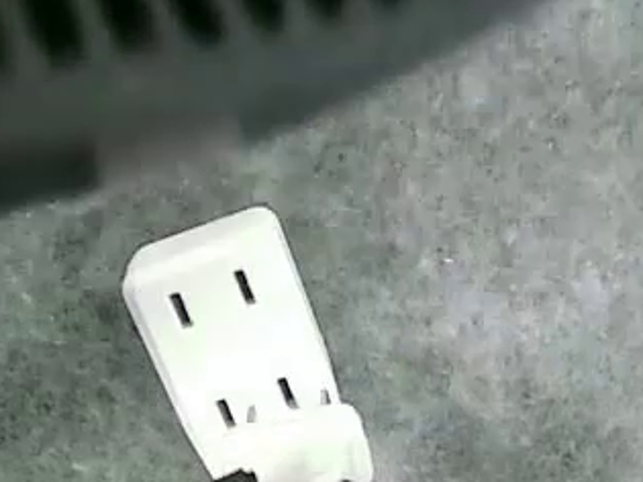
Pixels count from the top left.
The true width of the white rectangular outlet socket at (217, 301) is 1 inch.
